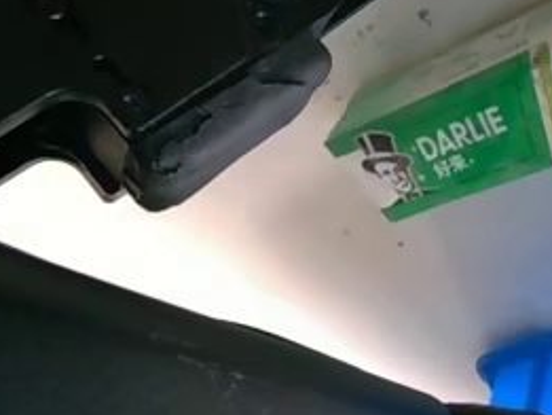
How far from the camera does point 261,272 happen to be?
1.103 ft

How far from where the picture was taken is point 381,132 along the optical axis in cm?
22.7

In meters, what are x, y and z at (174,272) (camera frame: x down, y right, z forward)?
(0.027, -0.041, 0.357)

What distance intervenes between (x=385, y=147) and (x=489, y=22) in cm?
4.5

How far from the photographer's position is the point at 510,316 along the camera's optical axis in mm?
305

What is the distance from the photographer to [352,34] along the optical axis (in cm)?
24.5

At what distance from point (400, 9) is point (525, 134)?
0.054 metres

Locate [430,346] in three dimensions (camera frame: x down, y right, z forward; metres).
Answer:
(0.057, 0.063, 0.336)

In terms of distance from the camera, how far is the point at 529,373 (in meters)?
0.300

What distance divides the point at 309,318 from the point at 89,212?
3.89 inches

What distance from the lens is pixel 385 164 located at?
0.766 feet

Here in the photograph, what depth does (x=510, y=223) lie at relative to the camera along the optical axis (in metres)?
0.273

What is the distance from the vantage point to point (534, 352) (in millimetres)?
304

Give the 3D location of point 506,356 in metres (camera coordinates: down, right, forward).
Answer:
(0.058, 0.089, 0.315)

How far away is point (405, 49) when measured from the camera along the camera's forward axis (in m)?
0.240
